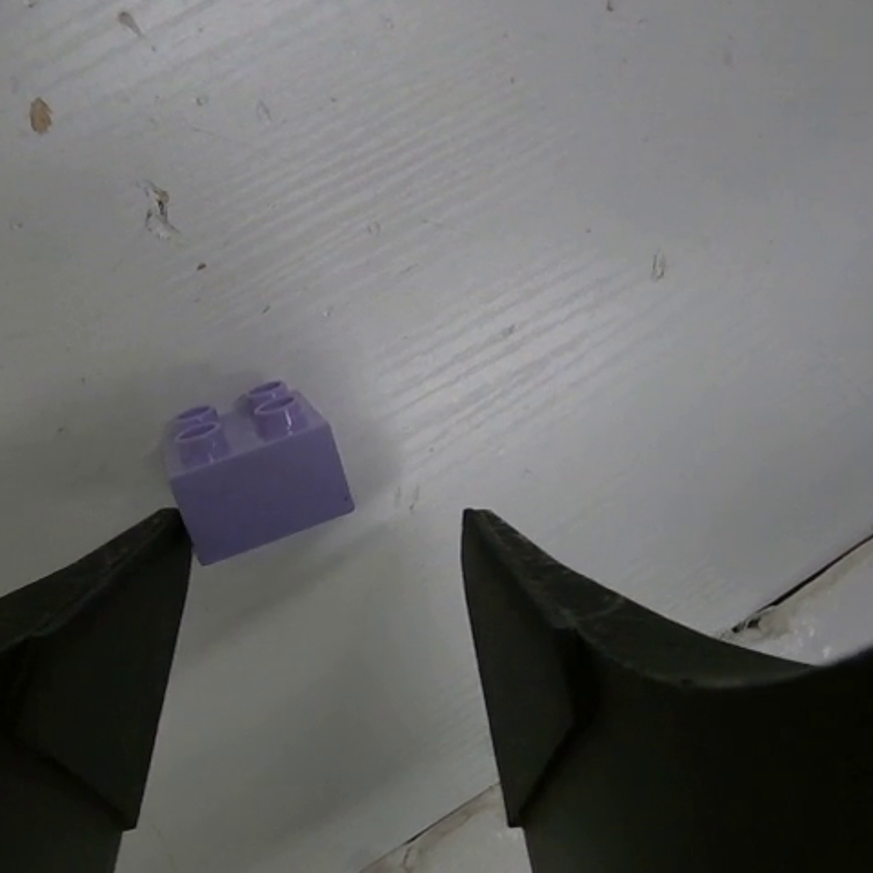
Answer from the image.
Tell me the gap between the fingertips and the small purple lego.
0.9 in

